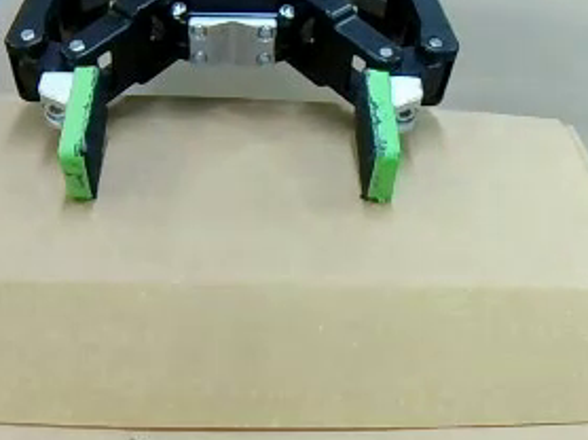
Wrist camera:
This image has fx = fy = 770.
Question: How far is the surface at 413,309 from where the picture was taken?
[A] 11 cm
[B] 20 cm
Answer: [B] 20 cm

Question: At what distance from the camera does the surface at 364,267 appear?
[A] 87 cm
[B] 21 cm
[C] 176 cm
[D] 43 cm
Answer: [B] 21 cm

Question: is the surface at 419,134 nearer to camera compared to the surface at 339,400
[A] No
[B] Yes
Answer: [A] No

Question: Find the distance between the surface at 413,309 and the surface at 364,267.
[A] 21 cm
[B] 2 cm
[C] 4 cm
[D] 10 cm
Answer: [B] 2 cm

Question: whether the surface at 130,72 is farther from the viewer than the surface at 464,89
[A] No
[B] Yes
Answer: [A] No

